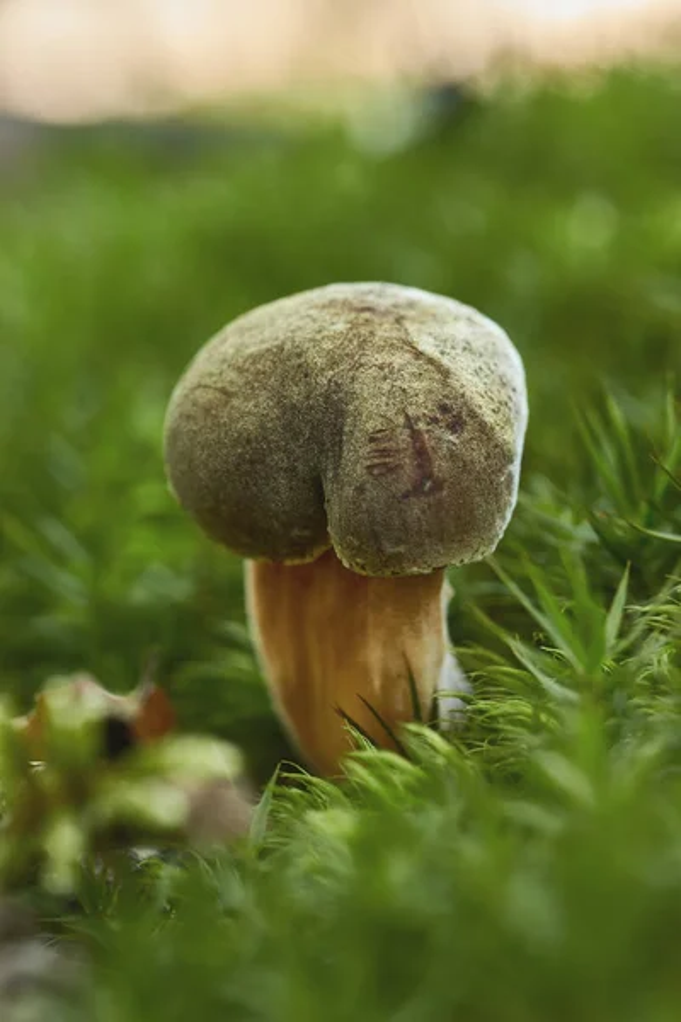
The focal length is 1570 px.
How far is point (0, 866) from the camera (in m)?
0.168
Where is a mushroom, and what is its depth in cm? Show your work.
Pixel: (349, 491)
Edge pixels: (336, 770), (360, 283)
Apparent size = √((360 - 336)² + (770 - 283)²) = 488 px
Actual size ≈ 5.8 cm
Distance = focal length × actual size / apparent size = 1570 × 5.8 / 488 = 18.7 cm
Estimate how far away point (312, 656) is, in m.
0.204
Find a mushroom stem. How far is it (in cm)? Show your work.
Pixel: (346, 649)
Edge pixels: (247, 564), (426, 717)
Apparent size = √((426 - 247)² + (717 - 564)²) = 235 px
Actual size ≈ 3.0 cm
Distance = focal length × actual size / apparent size = 1570 × 3.0 / 235 = 20.0 cm
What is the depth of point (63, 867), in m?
0.167
